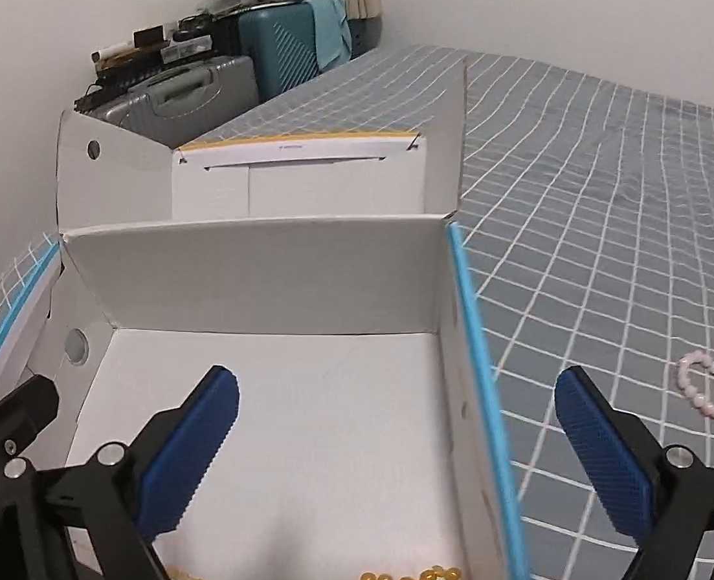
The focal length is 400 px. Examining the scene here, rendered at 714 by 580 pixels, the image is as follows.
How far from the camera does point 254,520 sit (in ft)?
0.763

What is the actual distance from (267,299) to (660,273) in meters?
0.437

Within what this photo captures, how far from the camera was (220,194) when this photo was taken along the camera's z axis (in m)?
0.491

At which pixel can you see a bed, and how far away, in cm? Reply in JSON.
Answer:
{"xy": [617, 242], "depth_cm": 42.5}

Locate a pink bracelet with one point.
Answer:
[706,383]

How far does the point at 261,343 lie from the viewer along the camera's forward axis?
34.2 centimetres

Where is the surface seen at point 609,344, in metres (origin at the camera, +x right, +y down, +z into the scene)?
(0.227, 0.054, 0.309)

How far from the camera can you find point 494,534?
138 millimetres

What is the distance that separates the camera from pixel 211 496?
0.245 metres

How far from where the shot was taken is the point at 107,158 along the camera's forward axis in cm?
34.3

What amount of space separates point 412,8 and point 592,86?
628 millimetres

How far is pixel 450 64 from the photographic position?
0.954 m

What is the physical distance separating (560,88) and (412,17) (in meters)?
0.565

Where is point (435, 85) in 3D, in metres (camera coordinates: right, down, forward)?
(0.187, -0.507, 0.882)

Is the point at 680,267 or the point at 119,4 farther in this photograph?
the point at 119,4

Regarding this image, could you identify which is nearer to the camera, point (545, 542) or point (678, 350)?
point (545, 542)

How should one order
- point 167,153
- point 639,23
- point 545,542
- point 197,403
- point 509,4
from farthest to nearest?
point 509,4 → point 639,23 → point 167,153 → point 545,542 → point 197,403

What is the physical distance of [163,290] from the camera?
0.315 meters

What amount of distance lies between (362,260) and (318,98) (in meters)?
0.753
